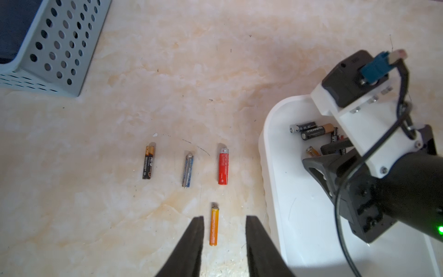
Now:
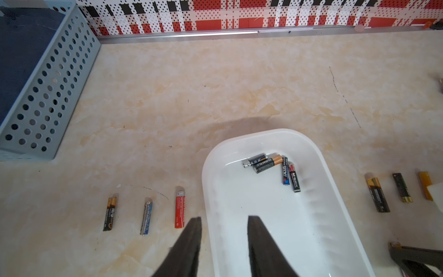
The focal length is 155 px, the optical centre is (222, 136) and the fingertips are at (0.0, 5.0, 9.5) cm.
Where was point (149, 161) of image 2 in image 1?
[188, 113]
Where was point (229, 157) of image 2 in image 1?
[282, 119]
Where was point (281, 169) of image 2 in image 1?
[330, 139]
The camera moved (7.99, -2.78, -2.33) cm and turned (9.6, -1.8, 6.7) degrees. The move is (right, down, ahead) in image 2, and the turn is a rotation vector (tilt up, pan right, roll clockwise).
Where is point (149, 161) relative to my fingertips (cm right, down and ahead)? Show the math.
Match in image 1: (188, 113)
Lens distortion: small
With the camera's turn undone = (188, 113) rotated by (-9.6, 1.8, -6.7) degrees = (192, 143)
Shift in x = 192 - 149 = 43 px
Pixels from centre = 192 - 222 = -30 px
Depth = (focal length · move right - pixels from centre · move ahead) / shift = (155 · 7.99 - (-30) · (-2.33)) / 43 = (1238.45 - 69.9) / 43 = 1168.55 / 43 = 27.2 cm
Right of the camera ≈ -12.9 cm
Down from the camera ≈ 4.1 cm
From the fingertips = (right, down, depth) - fingertips = (-12.9, 4.1, 27.2) - (0.0, 5.0, 9.5) = (-12.9, -0.9, 17.7) cm
If I closed now, would that point be between the fingertips? no
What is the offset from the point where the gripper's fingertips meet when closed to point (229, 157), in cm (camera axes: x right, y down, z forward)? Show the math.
Match in image 1: (282, 119)
Lens distortion: small
With the camera's turn undone = (282, 119) rotated by (-9.6, 1.8, -6.7) degrees = (286, 138)
Shift in x = 286 - 229 = 57 px
Pixels from centre = 286 - 222 = 64 px
Depth = (focal length · move right - pixels from centre · move ahead) / shift = (155 · 7.99 - 64 · (-2.33)) / 57 = (1238.45 - (-149.12)) / 57 = 1387.57 / 57 = 24.3 cm
Right of the camera ≈ 1.1 cm
Down from the camera ≈ 3.0 cm
From the fingertips = (right, down, depth) - fingertips = (1.1, 3.0, 24.3) - (0.0, 5.0, 9.5) = (1.1, -2.0, 14.8) cm
If I closed now, would that point be between the fingertips? no
